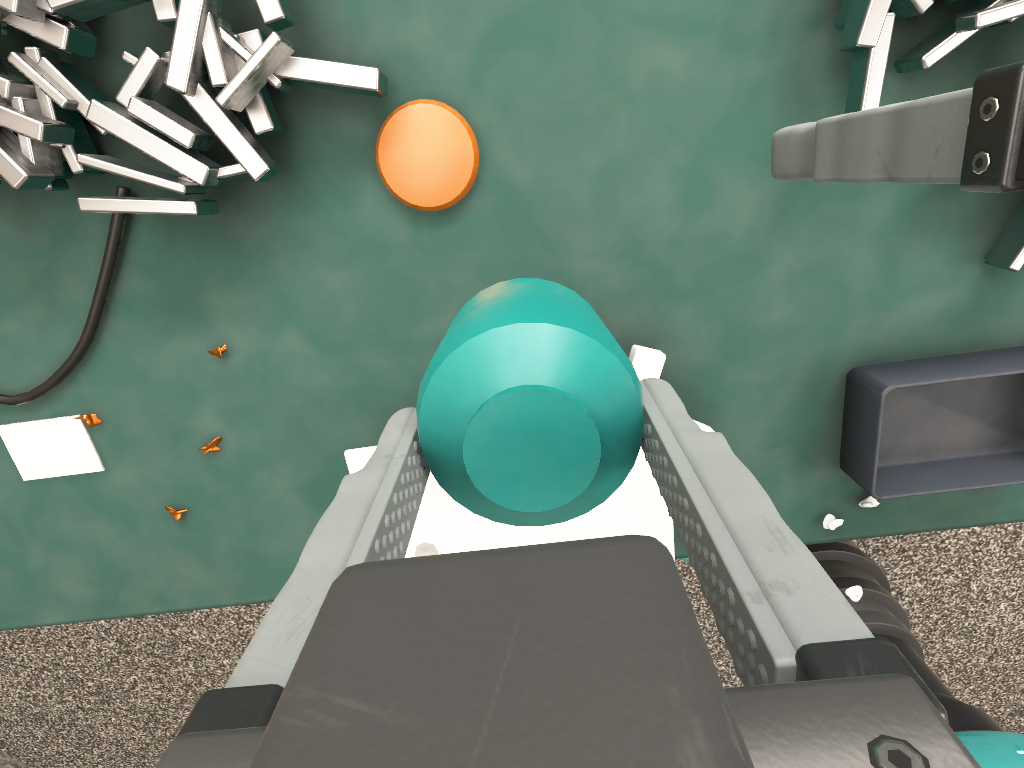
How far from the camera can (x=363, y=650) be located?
1.60 inches

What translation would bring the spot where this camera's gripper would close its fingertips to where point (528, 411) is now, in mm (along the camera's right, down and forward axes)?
(-2, -4, -40)

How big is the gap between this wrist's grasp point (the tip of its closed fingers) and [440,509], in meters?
0.231

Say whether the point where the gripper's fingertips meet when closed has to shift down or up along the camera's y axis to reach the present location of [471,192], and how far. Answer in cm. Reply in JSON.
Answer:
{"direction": "up", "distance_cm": 14.0}

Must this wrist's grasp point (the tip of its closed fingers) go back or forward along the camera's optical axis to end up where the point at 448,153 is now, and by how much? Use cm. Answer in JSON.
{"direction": "forward", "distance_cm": 17.7}

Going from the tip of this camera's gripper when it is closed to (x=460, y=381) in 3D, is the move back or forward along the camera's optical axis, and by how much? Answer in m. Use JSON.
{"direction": "back", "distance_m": 0.034}

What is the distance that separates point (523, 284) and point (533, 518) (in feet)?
0.245

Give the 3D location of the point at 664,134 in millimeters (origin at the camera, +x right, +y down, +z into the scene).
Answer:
(99, -163, 352)

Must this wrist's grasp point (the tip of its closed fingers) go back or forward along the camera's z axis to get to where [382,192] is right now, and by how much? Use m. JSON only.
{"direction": "forward", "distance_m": 0.198}

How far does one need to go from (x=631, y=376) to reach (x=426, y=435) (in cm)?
5.6

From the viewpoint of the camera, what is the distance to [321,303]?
39.3 cm

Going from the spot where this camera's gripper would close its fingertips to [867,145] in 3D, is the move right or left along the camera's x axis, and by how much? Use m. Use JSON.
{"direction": "right", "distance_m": 0.086}

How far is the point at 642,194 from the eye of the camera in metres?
0.365

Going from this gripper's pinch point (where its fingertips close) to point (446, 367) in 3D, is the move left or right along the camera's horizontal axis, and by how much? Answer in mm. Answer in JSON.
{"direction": "left", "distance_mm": 22}

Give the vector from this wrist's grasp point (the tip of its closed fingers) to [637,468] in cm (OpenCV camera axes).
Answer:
(8.1, 4.8, 20.4)

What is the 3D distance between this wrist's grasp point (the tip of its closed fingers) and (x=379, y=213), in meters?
0.258

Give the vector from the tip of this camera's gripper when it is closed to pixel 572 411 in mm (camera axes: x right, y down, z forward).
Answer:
(9, -4, -40)

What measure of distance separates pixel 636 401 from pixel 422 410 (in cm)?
5.6

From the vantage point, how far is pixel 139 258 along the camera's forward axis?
383mm

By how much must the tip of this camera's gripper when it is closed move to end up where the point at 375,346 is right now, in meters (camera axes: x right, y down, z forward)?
(-0.108, -0.039, 0.235)
